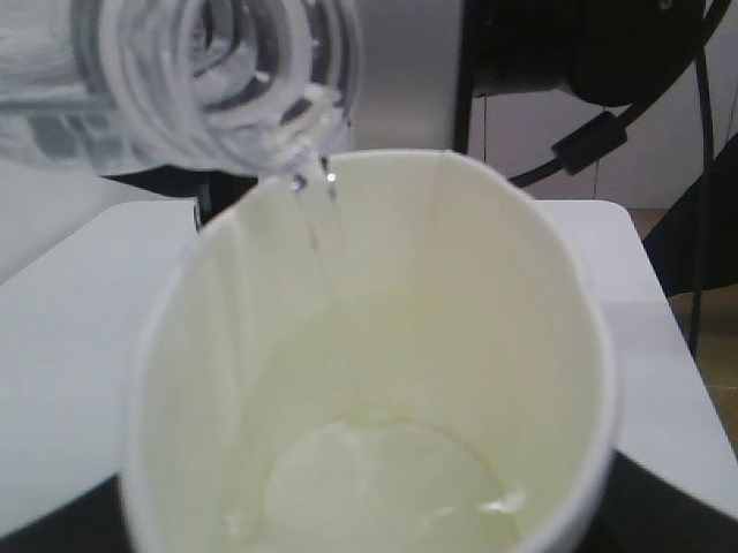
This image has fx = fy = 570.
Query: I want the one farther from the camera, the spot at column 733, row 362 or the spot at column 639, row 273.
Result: Of the spot at column 733, row 362 and the spot at column 639, row 273, the one with the larger depth is the spot at column 733, row 362.
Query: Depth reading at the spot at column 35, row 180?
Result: The distance from the camera to the spot at column 35, row 180 comes out to 57.3 centimeters.
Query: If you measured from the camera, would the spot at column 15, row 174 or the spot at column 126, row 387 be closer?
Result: Depth-wise, of the spot at column 15, row 174 and the spot at column 126, row 387, the nearer is the spot at column 126, row 387.
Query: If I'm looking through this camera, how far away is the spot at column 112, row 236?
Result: The range from the camera to the spot at column 112, row 236 is 60.9 centimeters.
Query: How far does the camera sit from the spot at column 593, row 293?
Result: The spot at column 593, row 293 appears at a camera distance of 41.6 centimeters.
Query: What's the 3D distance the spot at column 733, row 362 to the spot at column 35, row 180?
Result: Measured point to point, the spot at column 733, row 362 and the spot at column 35, row 180 are 153.6 centimeters apart.
